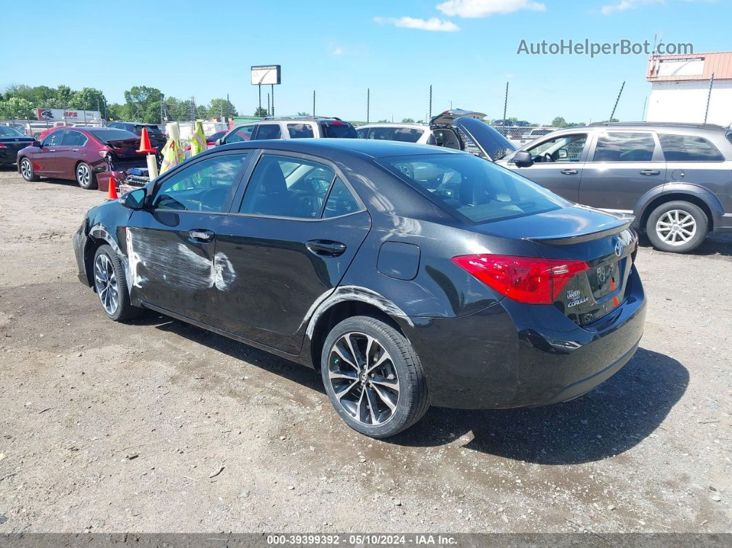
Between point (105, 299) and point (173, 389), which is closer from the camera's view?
point (173, 389)

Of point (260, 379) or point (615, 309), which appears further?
point (260, 379)

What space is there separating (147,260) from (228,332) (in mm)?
1034

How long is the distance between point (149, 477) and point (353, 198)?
1851 millimetres

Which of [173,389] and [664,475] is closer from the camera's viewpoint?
[664,475]

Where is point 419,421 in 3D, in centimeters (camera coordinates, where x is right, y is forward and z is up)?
(33, 358, -90)

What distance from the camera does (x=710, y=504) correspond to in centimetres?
280

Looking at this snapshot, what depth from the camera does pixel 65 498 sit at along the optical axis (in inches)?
111

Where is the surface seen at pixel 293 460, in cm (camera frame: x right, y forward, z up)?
(-39, 316, -101)

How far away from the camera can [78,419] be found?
11.7 feet

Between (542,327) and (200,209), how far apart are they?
8.52ft

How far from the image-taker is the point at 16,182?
650 inches

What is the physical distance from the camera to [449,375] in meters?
2.96

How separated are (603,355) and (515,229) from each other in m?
0.81

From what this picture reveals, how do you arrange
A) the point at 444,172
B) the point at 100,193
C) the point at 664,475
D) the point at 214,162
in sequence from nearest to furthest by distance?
the point at 664,475
the point at 444,172
the point at 214,162
the point at 100,193

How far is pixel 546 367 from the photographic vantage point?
282 centimetres

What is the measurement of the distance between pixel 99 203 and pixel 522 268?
38.4ft

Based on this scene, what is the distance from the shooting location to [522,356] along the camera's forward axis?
2.79m

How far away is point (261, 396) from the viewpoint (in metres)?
3.87

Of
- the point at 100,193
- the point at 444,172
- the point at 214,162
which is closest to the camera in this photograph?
the point at 444,172

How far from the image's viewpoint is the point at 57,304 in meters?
5.73

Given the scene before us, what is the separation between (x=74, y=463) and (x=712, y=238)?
9.78 meters

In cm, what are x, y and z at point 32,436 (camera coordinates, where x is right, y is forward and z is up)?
(-192, 336, -94)
